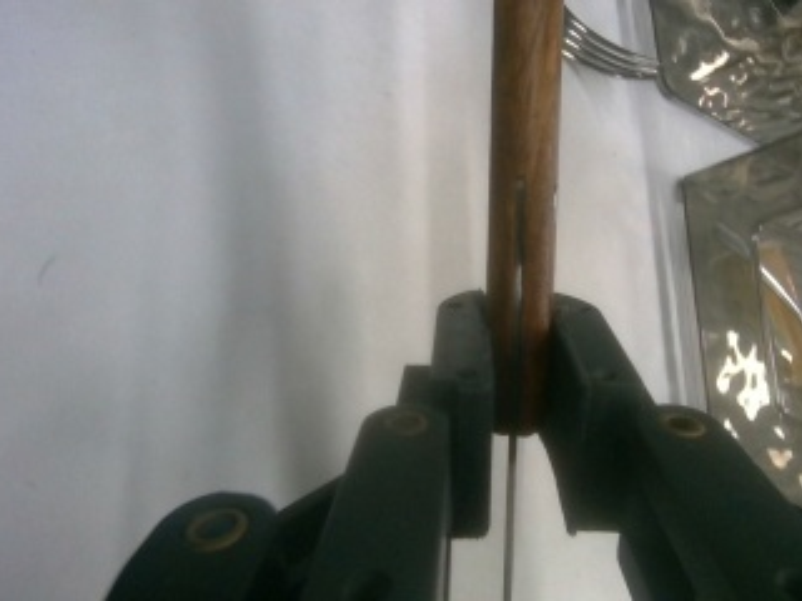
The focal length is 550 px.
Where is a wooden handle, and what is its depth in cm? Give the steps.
Position in the image: (527, 48)
Edge pixels: (488, 215), (551, 217)
Size in the image = sqrt((551 - 488)^2 + (217 - 215)^2) = 63 px
True size: about 1.0 cm
Depth = focal length * true size / size in the image = 550 * 1.0 / 63 = 8.7 cm
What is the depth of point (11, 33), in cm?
10.2
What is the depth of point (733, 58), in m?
0.243
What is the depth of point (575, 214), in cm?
20.4
